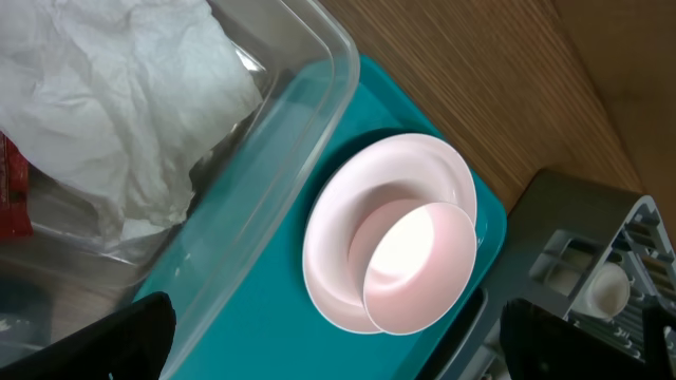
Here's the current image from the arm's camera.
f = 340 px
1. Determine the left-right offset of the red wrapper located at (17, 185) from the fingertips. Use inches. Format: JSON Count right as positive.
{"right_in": -6.1}
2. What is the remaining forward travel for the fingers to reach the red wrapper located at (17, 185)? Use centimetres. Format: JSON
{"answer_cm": 7.7}
